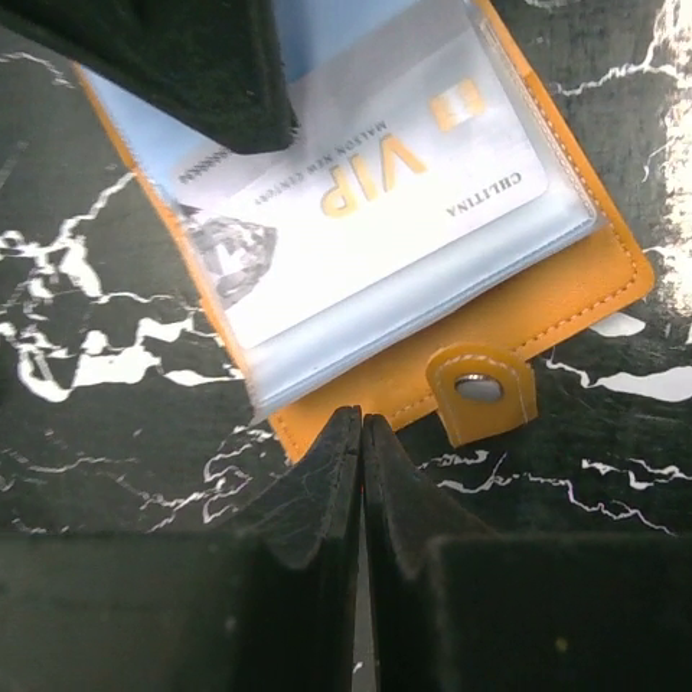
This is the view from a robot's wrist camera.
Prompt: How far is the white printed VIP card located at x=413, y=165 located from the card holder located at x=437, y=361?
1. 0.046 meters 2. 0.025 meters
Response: 1

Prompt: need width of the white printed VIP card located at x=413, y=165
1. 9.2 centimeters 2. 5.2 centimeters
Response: 2

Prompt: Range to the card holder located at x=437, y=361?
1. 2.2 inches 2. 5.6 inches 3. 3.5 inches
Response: 2

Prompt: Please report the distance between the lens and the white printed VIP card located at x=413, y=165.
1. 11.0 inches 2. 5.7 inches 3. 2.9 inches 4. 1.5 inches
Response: 2

